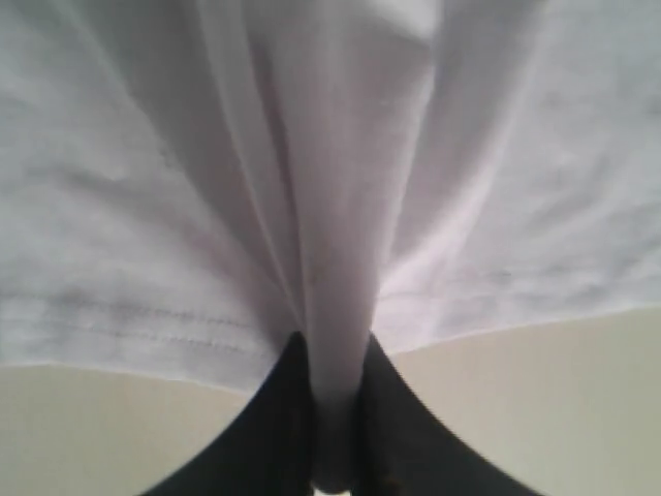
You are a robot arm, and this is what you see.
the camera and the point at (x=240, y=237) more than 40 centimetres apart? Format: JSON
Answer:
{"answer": false}
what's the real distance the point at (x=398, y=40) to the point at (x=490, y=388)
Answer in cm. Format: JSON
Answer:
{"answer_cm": 13.1}
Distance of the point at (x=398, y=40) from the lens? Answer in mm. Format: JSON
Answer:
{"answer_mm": 139}
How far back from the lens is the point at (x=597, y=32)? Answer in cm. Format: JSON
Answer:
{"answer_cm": 15.0}
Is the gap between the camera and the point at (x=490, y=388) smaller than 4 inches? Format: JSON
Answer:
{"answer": false}
